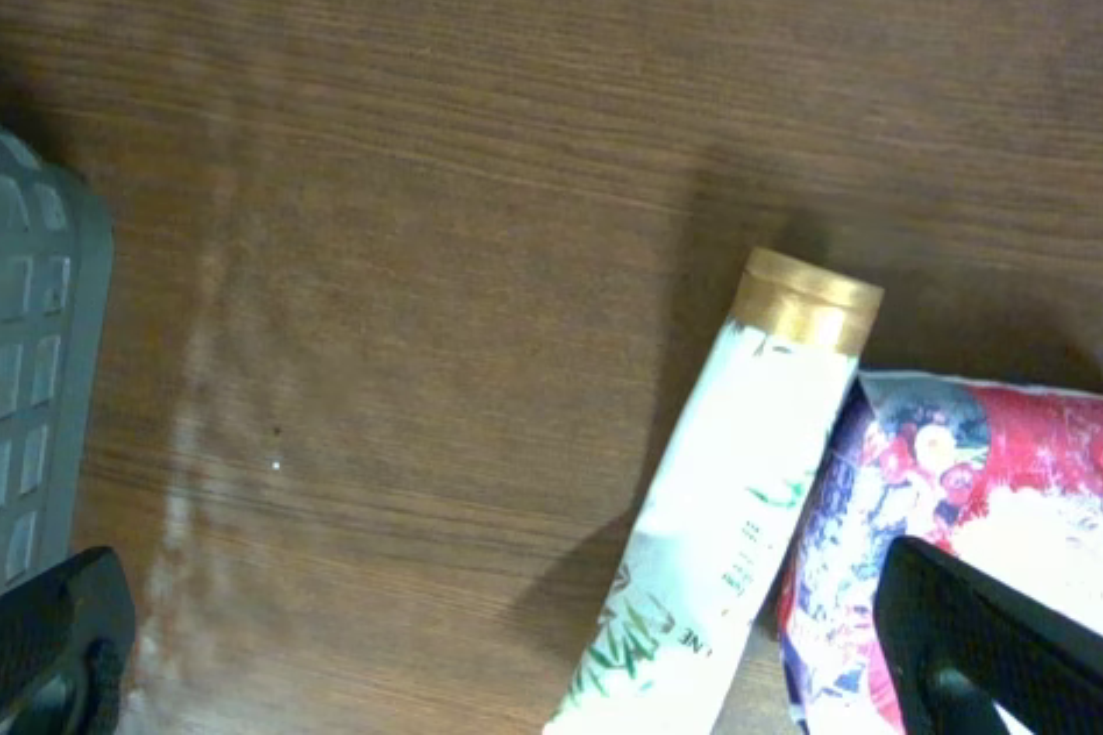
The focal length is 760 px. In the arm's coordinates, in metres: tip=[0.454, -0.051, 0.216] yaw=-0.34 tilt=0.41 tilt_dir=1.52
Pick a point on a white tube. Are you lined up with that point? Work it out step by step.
White tube: at (706, 512)
Spot straight below the gripper: (572, 368)
Offset right in the picture ~ 0.052 m
Offset up in the picture ~ -0.050 m
Picture right, in the arm's axes = (cos(yaw), sin(yaw)) = (cos(-0.34), sin(-0.34)) = (0.943, -0.333)
Picture up, in the arm's axes = (-sin(yaw), cos(yaw)) = (0.333, 0.943)
Move = offset right * picture right + offset up * picture up = 0.052 * (0.943, -0.333) + (-0.050) * (0.333, 0.943) = (0.032, -0.064) m
New position = tip + move = (0.454, -0.051) + (0.032, -0.064) = (0.486, -0.115) m
Distance to move = sqrt(0.032**2 + (-0.064)**2) = 0.072 m
Lined up (within 0.02 m)? 0.072 >= 0.02, so no
